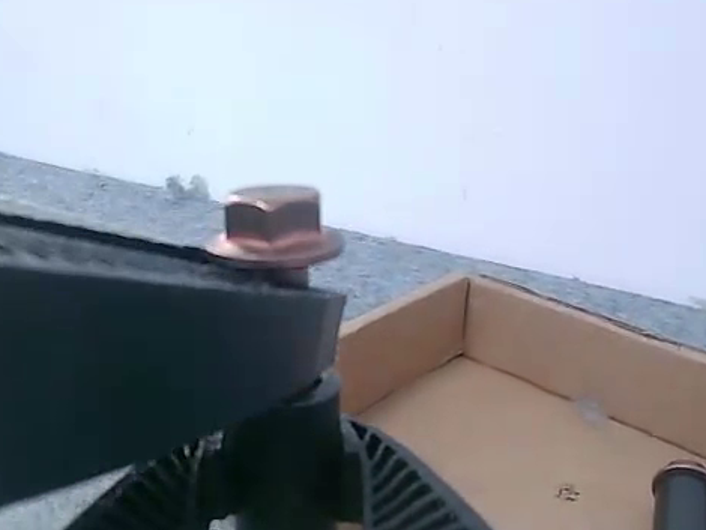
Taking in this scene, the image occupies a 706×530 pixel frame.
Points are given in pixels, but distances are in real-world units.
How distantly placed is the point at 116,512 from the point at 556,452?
0.20 meters

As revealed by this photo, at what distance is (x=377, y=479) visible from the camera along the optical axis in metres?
0.10

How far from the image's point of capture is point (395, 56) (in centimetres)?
43.1

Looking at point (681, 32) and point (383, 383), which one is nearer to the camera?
point (383, 383)

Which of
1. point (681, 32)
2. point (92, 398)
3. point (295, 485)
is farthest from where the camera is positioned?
point (681, 32)

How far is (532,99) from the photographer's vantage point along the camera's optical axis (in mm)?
406

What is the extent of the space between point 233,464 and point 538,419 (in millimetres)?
192

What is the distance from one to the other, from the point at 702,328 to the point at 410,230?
7.20 inches

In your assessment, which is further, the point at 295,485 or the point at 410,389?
the point at 410,389

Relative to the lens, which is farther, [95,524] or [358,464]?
[358,464]

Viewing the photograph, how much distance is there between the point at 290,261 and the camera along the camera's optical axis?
103 millimetres

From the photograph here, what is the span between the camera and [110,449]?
7.4 centimetres

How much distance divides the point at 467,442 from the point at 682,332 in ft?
0.56

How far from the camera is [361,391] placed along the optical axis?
0.865 ft

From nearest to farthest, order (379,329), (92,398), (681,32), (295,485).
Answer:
(92,398) → (295,485) → (379,329) → (681,32)

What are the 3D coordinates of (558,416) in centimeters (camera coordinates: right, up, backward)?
(8.4, -6.2, -27.9)

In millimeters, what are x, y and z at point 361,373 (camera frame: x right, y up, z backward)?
(3, -42, -260)

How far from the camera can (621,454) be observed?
25.8 centimetres

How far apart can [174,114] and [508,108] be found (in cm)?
24.7

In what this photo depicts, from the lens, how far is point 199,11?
0.48m

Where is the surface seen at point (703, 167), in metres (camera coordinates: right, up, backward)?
(0.191, 0.053, -0.380)

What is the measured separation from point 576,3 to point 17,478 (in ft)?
1.28

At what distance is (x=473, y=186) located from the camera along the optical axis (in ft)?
1.43
